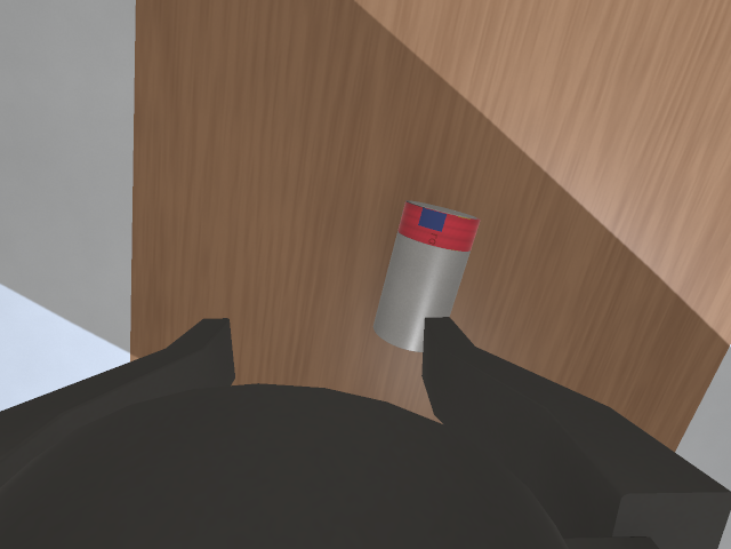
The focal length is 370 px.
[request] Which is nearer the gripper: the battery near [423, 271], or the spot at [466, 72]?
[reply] the battery near [423, 271]
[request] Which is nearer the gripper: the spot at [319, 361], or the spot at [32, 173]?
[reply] the spot at [319, 361]
